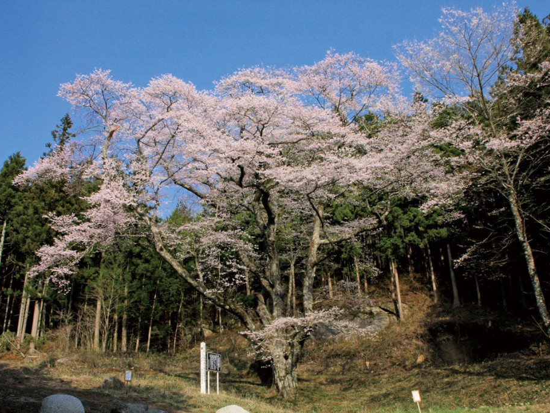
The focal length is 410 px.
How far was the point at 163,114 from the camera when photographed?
13457mm

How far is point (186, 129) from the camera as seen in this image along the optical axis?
43.1 ft

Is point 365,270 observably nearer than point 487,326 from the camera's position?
No

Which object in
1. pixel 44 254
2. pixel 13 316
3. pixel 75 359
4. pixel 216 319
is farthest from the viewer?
pixel 216 319

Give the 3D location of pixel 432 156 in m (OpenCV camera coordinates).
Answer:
(5.36, -1.70, 13.64)

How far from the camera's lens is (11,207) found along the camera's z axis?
822 inches

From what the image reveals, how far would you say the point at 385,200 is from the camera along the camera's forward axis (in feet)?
45.6

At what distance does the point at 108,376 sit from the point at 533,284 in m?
11.7

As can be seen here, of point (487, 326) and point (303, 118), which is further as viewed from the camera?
point (487, 326)

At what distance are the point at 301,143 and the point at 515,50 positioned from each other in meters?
7.03

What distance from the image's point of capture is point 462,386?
11626 mm

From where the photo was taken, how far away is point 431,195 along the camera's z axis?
13172mm

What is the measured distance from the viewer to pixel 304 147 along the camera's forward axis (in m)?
14.1

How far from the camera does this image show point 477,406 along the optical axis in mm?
9755

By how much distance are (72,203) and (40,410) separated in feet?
60.1

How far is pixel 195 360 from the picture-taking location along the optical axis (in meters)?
22.3

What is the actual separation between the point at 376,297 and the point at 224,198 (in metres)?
12.3

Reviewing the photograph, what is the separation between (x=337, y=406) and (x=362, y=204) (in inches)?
244

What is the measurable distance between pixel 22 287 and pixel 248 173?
16.4 meters

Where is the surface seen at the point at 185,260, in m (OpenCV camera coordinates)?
(-5.38, 3.26, 24.59)

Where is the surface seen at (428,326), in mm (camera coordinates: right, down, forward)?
(7228, 5640, 18914)

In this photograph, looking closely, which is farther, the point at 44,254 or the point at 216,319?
the point at 216,319

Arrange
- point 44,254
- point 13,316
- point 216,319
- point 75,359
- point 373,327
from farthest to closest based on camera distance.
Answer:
point 216,319 > point 13,316 > point 373,327 > point 75,359 > point 44,254
